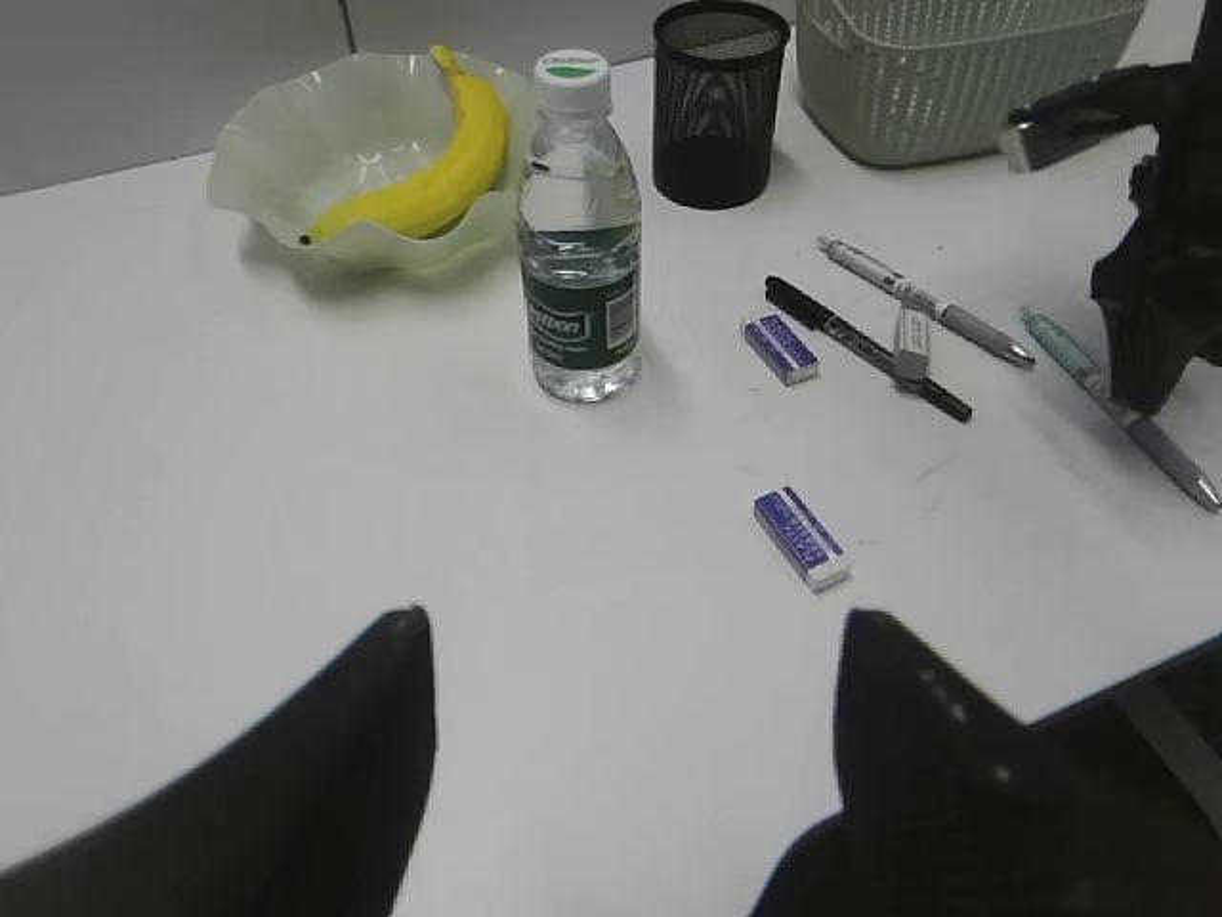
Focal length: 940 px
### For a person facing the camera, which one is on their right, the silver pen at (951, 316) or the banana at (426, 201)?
The banana.

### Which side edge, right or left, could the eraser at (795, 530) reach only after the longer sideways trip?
Left.

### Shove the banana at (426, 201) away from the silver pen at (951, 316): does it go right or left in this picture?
Left.

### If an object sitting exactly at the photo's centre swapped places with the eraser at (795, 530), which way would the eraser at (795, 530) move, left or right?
Left.

